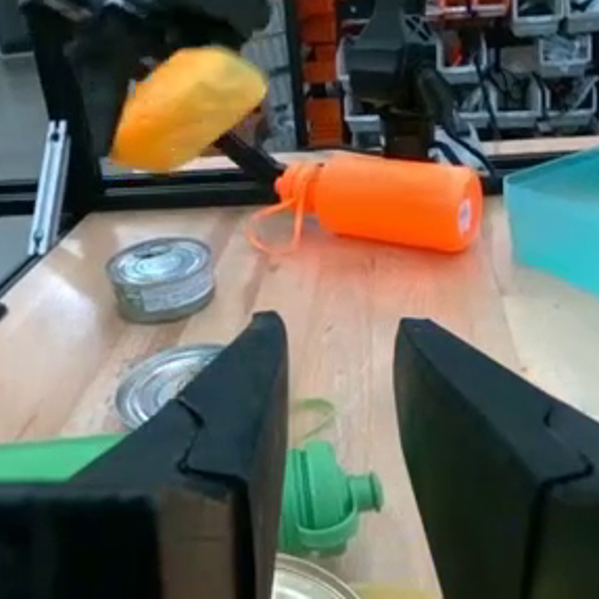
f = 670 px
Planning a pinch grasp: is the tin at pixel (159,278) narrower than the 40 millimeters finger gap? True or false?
false

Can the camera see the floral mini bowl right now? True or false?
false

